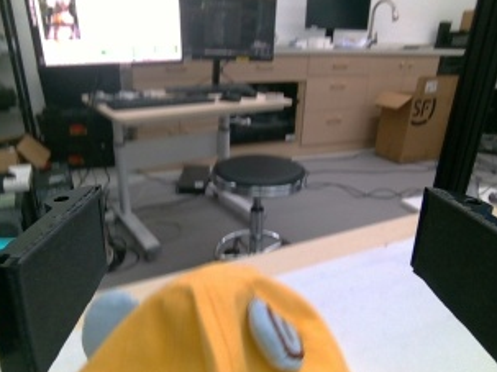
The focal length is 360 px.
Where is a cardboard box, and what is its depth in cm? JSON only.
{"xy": [412, 115], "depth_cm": 263.6}
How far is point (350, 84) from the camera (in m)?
2.819
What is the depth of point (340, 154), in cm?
299.3
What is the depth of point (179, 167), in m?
2.615
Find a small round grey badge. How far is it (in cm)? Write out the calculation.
Location: (274, 335)
Opposite edges: (248, 311), (301, 365)
Apparent span = sqrt((301 - 248)^2 + (365 - 311)^2) = 76 px
Actual span ≈ 4.1 cm
Depth = focal length * actual span / apparent span = 360 * 4.1 / 76 = 19.4 cm
